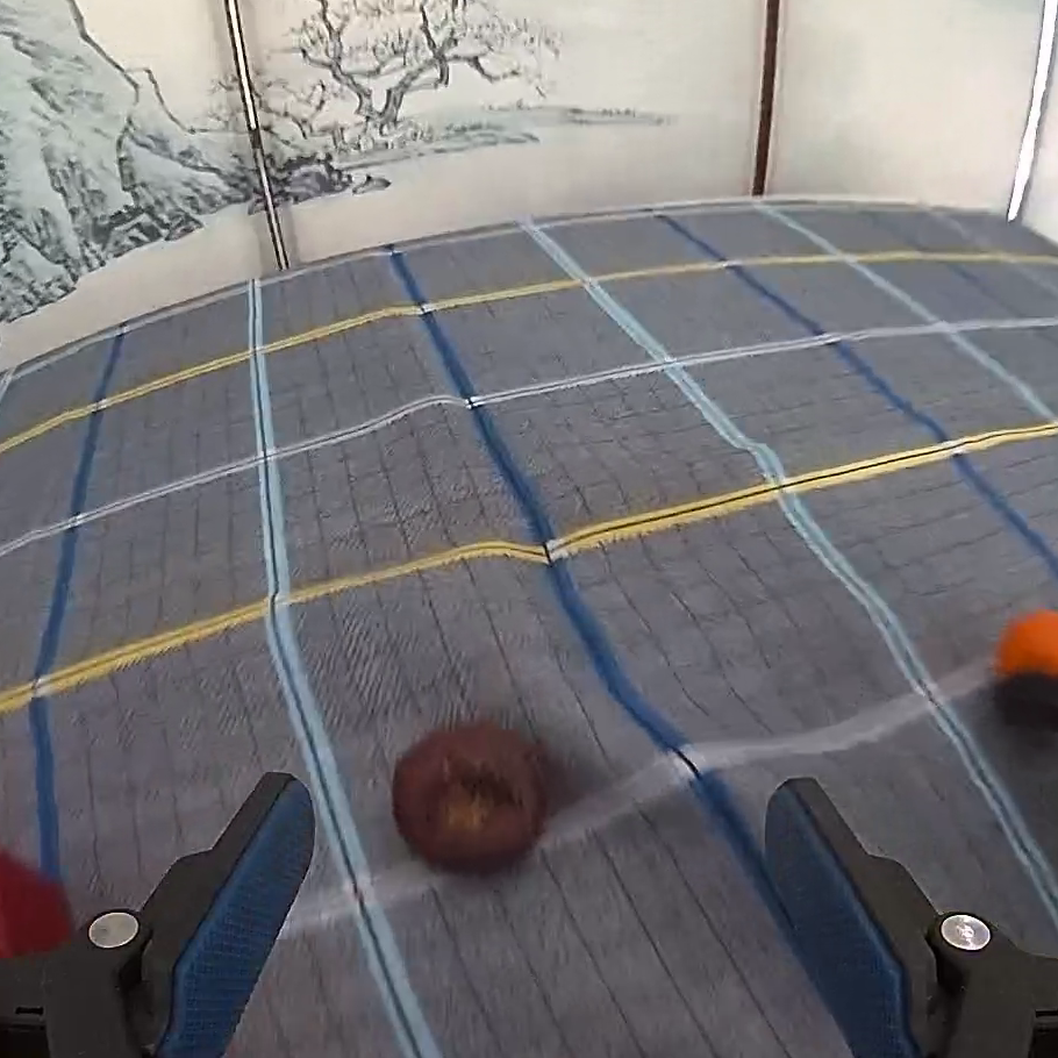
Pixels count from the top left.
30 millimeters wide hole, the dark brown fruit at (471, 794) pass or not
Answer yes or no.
No
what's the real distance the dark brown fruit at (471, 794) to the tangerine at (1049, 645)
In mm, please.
188 millimeters
